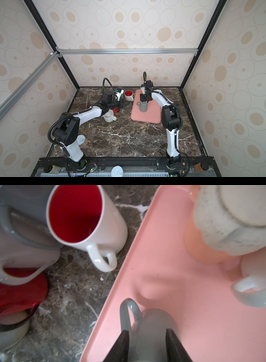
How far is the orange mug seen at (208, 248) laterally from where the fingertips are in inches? Right by 2.8 inches
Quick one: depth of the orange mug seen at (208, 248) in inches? 4.7 inches
